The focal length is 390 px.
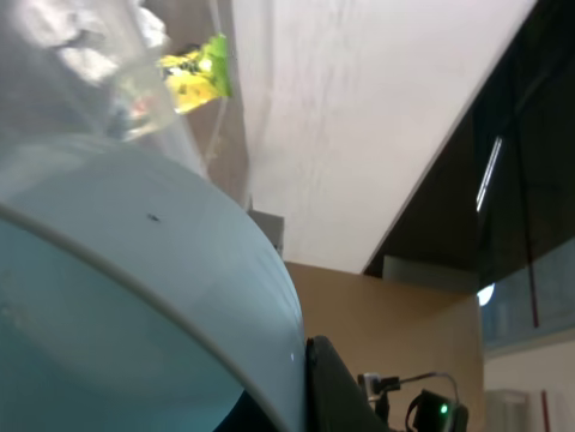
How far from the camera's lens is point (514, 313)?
2.112m

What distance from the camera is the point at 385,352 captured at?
1.202 metres

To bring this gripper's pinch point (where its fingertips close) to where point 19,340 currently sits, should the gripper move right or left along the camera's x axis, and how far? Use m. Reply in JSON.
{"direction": "left", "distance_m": 0.087}

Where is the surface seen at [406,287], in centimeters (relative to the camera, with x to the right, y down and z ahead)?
(40.1, 24.0, 129.7)

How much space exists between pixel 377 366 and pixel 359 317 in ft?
0.516

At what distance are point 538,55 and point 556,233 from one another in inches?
33.27

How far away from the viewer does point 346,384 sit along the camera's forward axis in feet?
0.224

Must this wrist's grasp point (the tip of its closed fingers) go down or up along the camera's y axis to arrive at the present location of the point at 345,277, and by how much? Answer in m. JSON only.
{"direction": "down", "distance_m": 0.175}

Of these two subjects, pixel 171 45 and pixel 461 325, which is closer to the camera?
pixel 171 45

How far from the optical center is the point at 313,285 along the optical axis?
129.9cm

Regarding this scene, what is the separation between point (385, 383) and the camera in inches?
23.47

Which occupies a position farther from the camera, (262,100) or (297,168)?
(297,168)

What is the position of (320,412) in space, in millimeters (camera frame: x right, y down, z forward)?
(5, 31, 61)

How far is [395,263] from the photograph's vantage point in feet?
3.973

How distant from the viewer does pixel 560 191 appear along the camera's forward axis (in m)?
1.768

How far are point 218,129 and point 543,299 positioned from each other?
2.029 m

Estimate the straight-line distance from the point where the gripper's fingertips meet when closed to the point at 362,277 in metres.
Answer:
1.256

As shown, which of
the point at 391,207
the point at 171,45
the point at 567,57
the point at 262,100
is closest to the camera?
the point at 171,45

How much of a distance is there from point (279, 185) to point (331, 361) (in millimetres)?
808

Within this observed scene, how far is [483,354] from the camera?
1.199 m

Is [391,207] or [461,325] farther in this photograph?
[461,325]

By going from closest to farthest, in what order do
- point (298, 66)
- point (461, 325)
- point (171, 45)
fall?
point (171, 45) < point (298, 66) < point (461, 325)

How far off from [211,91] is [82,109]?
0.263ft

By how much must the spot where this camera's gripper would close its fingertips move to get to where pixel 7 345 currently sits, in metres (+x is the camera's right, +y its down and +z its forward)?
(-0.089, 0.006, 0.027)

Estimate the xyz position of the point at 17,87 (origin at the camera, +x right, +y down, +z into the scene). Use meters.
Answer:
(-0.125, -0.060, 0.182)

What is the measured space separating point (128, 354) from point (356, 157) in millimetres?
657

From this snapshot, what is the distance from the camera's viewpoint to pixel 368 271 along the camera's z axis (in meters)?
1.279
